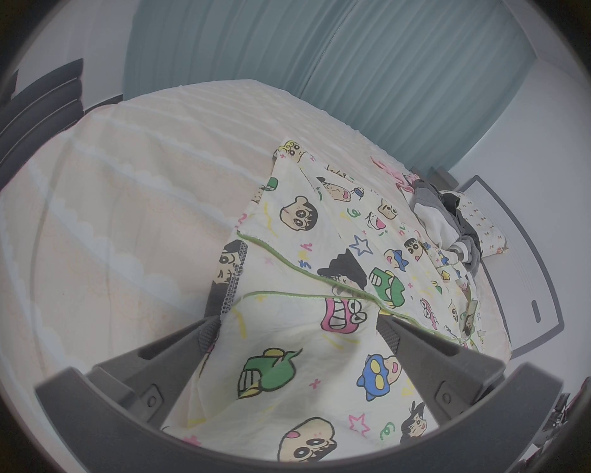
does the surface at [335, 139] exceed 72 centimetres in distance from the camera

No

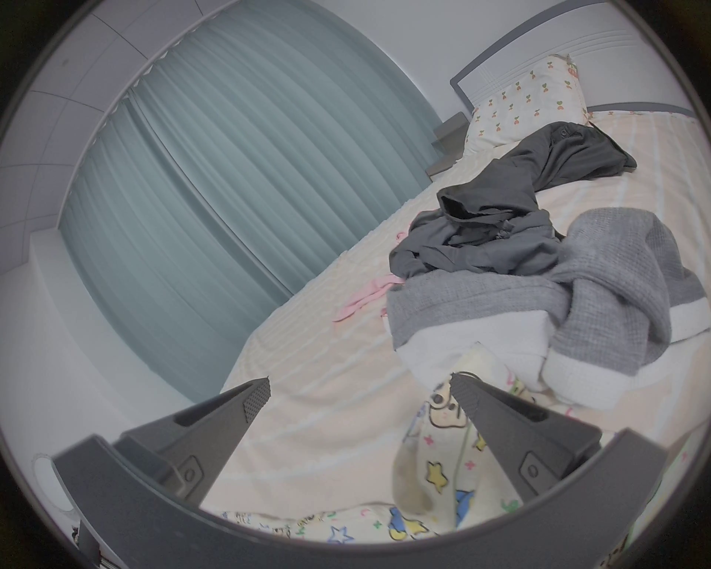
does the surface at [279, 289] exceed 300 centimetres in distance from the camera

No

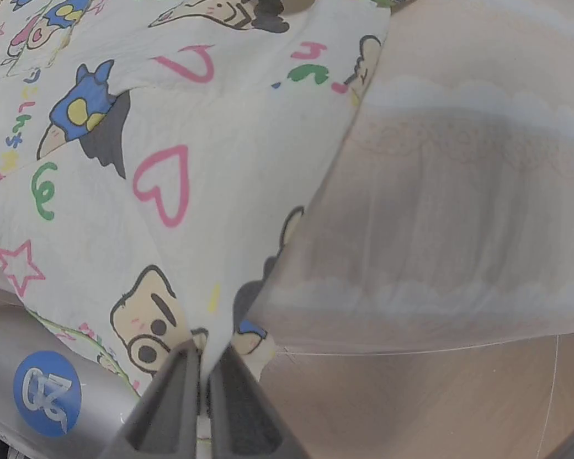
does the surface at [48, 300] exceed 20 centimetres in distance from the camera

No

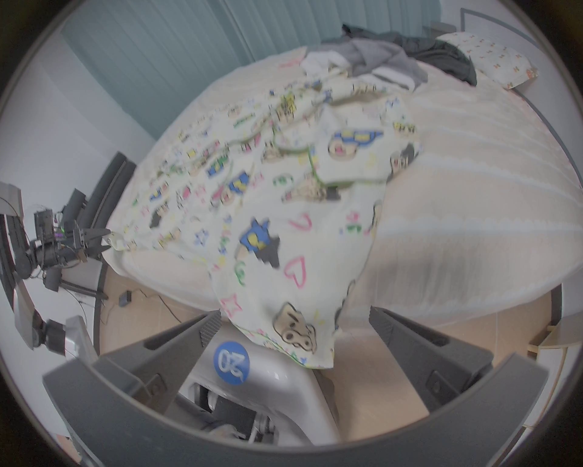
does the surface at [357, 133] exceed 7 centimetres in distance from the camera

Yes

